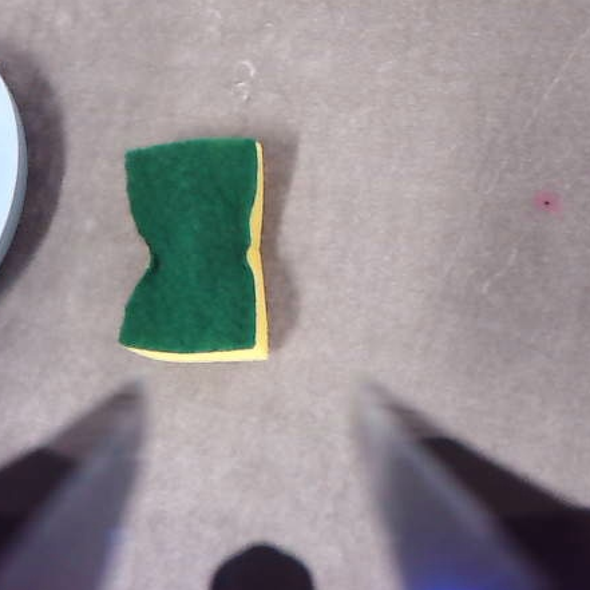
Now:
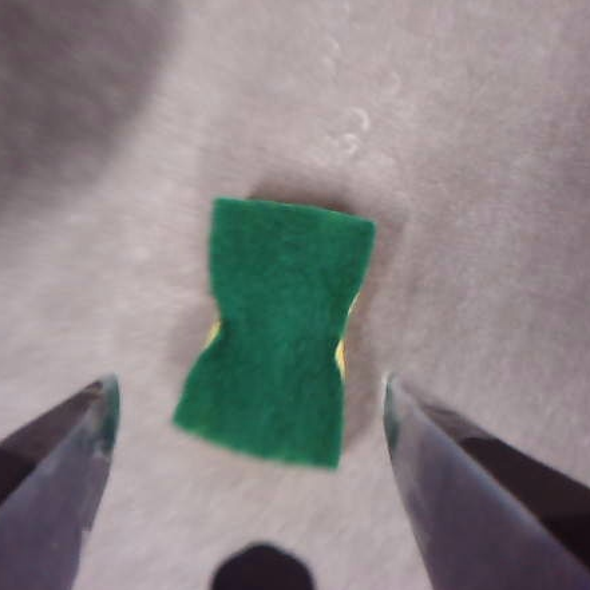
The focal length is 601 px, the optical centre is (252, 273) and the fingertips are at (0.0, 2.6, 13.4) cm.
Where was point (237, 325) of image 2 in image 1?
[160, 251]
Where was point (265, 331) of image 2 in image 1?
[179, 247]
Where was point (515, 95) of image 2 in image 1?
[371, 14]
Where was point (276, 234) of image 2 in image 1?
[174, 167]
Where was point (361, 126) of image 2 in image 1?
[249, 74]
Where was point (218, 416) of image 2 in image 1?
[153, 326]
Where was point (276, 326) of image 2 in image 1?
[186, 240]
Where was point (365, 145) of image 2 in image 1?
[255, 88]
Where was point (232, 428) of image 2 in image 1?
[164, 333]
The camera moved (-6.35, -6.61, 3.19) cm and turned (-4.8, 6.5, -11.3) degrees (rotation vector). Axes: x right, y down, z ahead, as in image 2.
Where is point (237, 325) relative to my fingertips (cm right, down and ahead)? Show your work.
Match in image 1: (160, 251)
Lens distortion: small
With the camera's turn undone = (160, 251) rotated by (4.8, -6.5, 11.3) degrees = (99, 174)
Shift in y = 174 - 325 = -151 px
Pixels from centre = 174 - 273 = -99 px
Depth = (focal length * move down - pixels from centre * move ahead) / shift = (601 * (-6.61) - (-99) * 3.19) / (-151) = (-3972.61 - (-315.81)) / (-151) = -3656.8 / (-151) = 24.2 cm
Right of the camera = (x - centre x) * depth / focal length = (237 - 252) * 24.2 / 601 = -0.6 cm
Down from the camera = (y - centre y) * depth / focal length = (325 - 273) * 24.2 / 601 = 2.1 cm
Offset = (right, down, depth) - fingertips = (-0.6, 2.1, 24.2) - (0.0, 2.6, 13.4) = (-0.6, -0.5, 10.8) cm
Would closing now pinch that exact spot? no
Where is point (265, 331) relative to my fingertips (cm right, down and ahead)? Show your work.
Match in image 1: (179, 247)
Lens distortion: small
With the camera's turn undone = (179, 247) rotated by (4.8, -6.5, 11.3) degrees = (120, 174)
Shift in y = 174 - 331 = -157 px
Pixels from centre = 174 - 273 = -99 px
Depth = (focal length * move down - pixels from centre * move ahead) / shift = (601 * (-6.61) - (-99) * 3.19) / (-157) = (-3972.61 - (-315.81)) / (-157) = -3656.8 / (-157) = 23.3 cm
Right of the camera = (x - centre x) * depth / focal length = (265 - 252) * 23.3 / 601 = 0.5 cm
Down from the camera = (y - centre y) * depth / focal length = (331 - 273) * 23.3 / 601 = 2.2 cm
Offset = (right, down, depth) - fingertips = (0.5, 2.2, 23.3) - (0.0, 2.6, 13.4) = (0.5, -0.4, 9.9) cm
Would closing now pinch that exact spot? no
